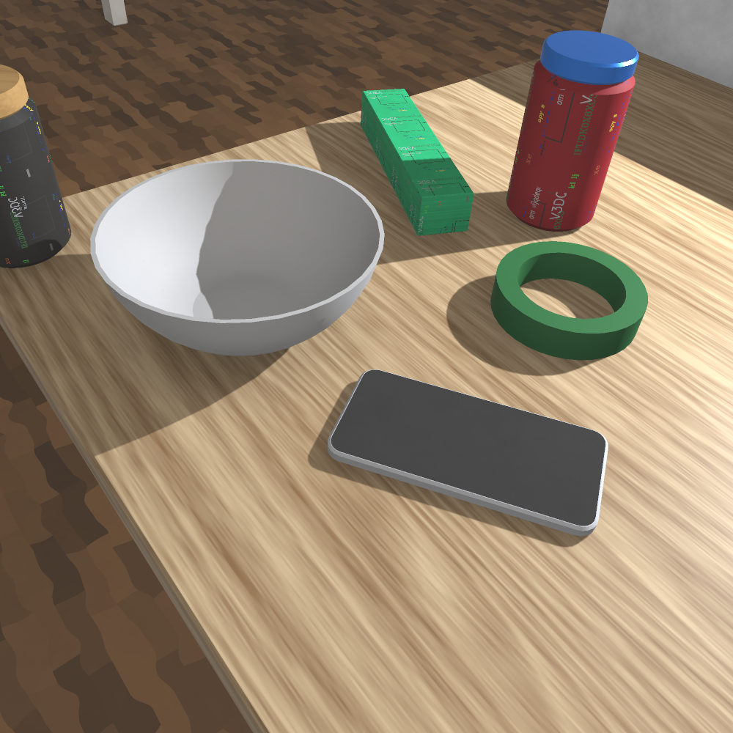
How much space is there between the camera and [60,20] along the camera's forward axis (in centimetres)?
274.0

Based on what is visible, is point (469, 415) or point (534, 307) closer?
point (469, 415)

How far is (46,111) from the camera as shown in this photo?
2186mm

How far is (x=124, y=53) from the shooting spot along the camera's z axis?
100.12 inches

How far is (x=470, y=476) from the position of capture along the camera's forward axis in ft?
1.286

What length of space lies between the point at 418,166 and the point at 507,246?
100 millimetres

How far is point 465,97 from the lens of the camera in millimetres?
774

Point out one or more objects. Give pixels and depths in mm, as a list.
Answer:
- jar [570,128]: 522 mm
- box [415,163]: 587 mm

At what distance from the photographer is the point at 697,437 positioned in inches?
17.00

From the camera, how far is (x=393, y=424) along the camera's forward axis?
1.366 ft

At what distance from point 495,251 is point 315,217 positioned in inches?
5.85

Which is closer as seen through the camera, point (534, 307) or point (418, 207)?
point (534, 307)

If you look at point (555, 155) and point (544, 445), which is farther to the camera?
point (555, 155)

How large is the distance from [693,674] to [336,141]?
1.770 ft

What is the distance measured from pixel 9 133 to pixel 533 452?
384 millimetres

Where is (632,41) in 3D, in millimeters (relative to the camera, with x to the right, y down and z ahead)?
(341, -416, 904)

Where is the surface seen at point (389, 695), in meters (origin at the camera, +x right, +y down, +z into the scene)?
(0.010, 0.146, 0.313)

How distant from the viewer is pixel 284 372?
1.491 feet
